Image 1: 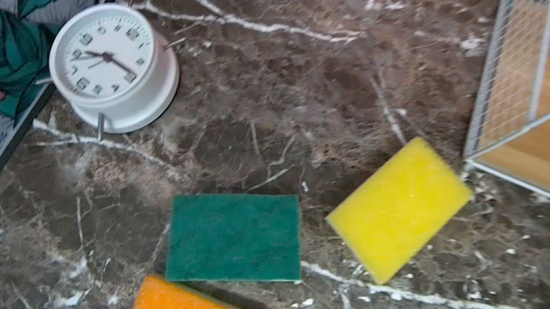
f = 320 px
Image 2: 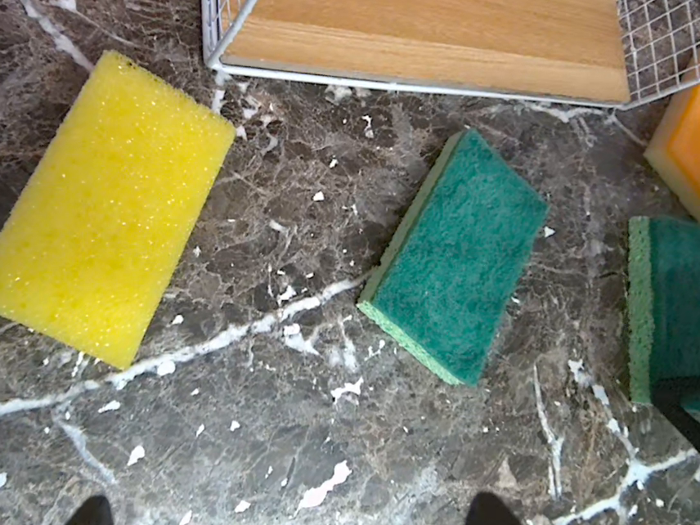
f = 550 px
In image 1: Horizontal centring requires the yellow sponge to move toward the left.
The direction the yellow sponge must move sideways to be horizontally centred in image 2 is right.
